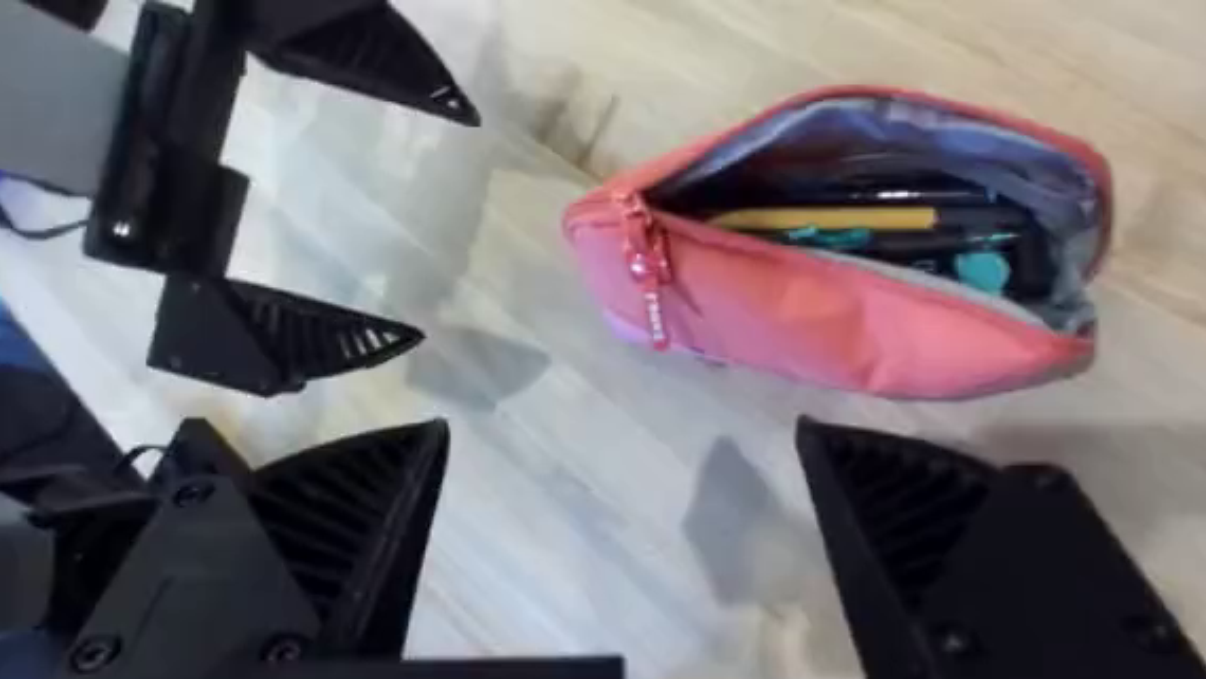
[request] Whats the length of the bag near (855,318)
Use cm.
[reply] 21.5
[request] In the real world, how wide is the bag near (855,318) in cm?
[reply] 11.8
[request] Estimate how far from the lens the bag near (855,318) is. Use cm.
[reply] 30.1
